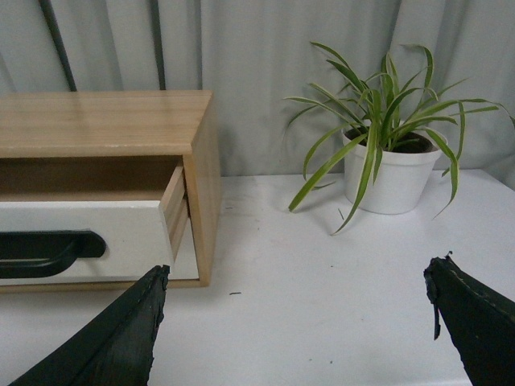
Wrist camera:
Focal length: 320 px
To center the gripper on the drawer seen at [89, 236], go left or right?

I'd say left.

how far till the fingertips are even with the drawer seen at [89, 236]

13.5 cm forward.

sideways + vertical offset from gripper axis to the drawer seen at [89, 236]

Move 14.7 cm left and 9.1 cm down.

